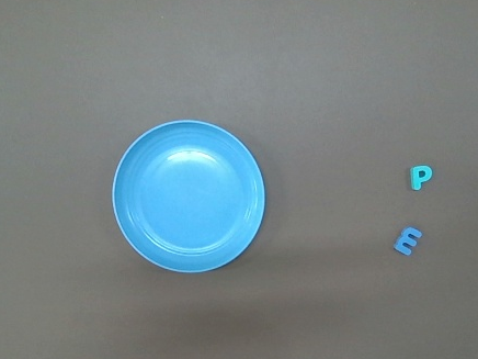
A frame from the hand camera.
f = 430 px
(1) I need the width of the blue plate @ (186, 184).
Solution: 7.7 inches
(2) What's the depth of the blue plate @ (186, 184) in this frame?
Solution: 22.4 inches
